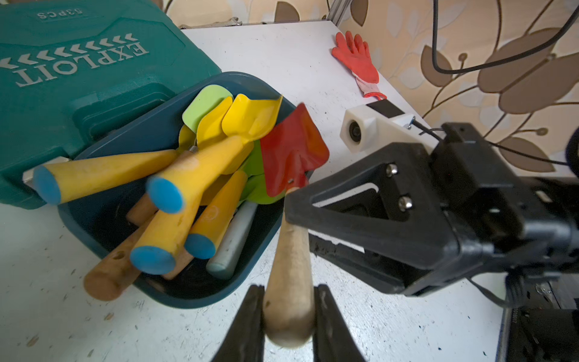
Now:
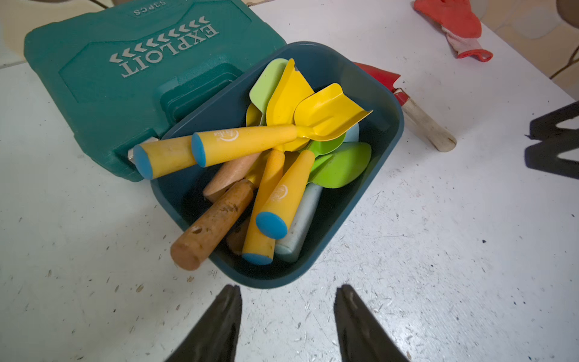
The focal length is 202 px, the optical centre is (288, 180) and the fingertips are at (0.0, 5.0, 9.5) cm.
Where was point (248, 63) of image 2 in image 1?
[181, 85]
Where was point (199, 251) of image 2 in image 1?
[121, 277]
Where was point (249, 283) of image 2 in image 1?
[183, 305]
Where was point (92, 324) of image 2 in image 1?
out of view
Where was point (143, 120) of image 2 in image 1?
[47, 137]
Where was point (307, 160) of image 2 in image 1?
[239, 180]
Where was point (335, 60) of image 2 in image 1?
[268, 92]
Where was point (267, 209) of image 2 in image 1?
[196, 231]
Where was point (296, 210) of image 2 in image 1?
[226, 229]
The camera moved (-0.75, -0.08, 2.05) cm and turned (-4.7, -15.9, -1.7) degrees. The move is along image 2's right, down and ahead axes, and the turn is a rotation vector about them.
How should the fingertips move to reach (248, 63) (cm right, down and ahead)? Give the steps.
In image 1: (181, 85)
Lens distortion: small
With the camera's turn undone = (181, 85) rotated by (4.7, 15.9, 1.7) degrees = (245, 72)
Disparity in y = 72 - 63 = 9 px, too small to triangulate
Estimated depth ≈ 23.7 cm
Right of the camera ≈ -4.8 cm
Down from the camera ≈ -12.9 cm
Offset = (right, down, depth) - fingertips = (-4.8, -12.9, 23.7) - (0.0, 5.0, 9.5) = (-4.8, -17.9, 14.2) cm
Would closing now pinch that exact spot? no
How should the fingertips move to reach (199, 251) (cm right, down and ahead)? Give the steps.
In image 1: (121, 277)
Lens distortion: small, but non-square pixels can throw off triangulation
Estimated depth ≈ 12.5 cm
Right of the camera ≈ -5.5 cm
Down from the camera ≈ 4.1 cm
Offset = (right, down, depth) - fingertips = (-5.5, 4.1, 12.5) - (0.0, 5.0, 9.5) = (-5.5, -0.9, 3.0) cm
Would closing now pinch that exact spot? no
